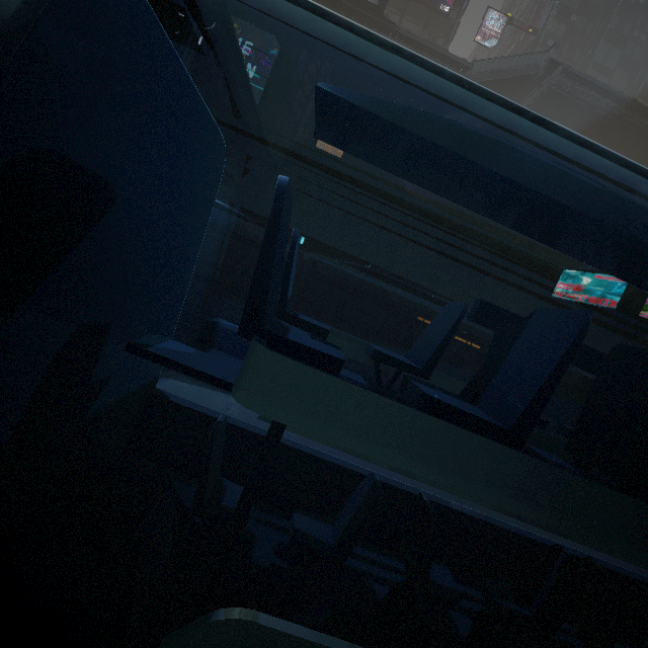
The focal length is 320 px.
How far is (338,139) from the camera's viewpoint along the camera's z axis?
2.33 metres

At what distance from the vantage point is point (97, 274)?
1930 mm

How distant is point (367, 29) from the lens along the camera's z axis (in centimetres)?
2425

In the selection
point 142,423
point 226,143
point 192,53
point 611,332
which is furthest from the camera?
point 611,332

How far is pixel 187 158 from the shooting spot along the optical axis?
2.38 meters

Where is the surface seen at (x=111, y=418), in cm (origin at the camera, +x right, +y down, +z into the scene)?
(-191, 85, 291)

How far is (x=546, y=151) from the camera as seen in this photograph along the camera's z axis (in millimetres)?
34750

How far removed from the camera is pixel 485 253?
26.0m

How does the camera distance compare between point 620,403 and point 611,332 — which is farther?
point 611,332

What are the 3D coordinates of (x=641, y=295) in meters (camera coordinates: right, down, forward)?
(13.11, -1.19, 13.38)

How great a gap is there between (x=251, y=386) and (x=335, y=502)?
315 cm

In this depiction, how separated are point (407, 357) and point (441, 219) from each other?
2556 cm

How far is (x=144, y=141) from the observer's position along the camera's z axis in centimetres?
185

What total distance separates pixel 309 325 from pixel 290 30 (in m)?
34.6

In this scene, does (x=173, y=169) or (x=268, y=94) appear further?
(x=268, y=94)

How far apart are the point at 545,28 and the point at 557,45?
13.1m

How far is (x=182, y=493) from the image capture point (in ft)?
11.0

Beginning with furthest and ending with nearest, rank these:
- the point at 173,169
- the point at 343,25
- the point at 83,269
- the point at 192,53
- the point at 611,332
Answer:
1. the point at 611,332
2. the point at 343,25
3. the point at 192,53
4. the point at 173,169
5. the point at 83,269

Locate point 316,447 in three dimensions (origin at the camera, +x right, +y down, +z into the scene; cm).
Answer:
(-19, 306, 807)

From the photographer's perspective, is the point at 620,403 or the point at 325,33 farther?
the point at 325,33

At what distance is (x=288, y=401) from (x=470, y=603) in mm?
3979

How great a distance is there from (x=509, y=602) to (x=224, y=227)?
25286 millimetres

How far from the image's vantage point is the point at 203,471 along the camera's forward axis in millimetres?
2732
